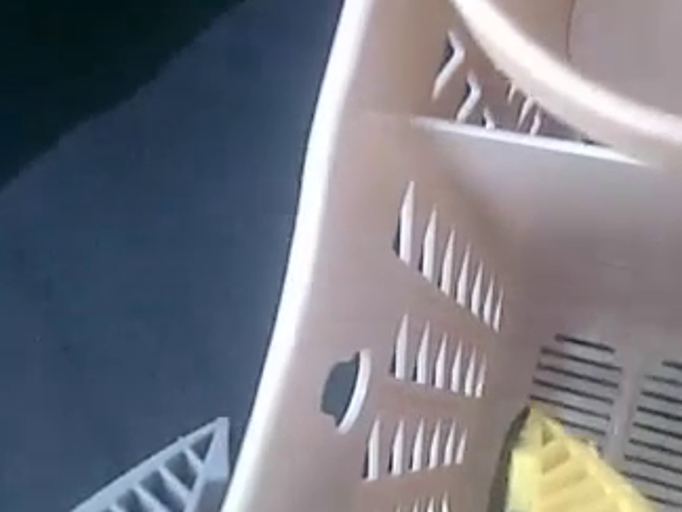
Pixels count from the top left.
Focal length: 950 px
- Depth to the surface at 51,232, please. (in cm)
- About 31.8 cm from the camera.
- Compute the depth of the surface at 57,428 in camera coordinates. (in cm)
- 29.9 cm or so.
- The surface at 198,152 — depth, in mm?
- Somewhere near 304 mm.
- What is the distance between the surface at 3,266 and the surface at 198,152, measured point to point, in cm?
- About 8.0 cm, straight-line.
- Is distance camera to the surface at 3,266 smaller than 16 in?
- Yes.
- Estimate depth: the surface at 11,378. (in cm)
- Its depth is about 31.1 cm.
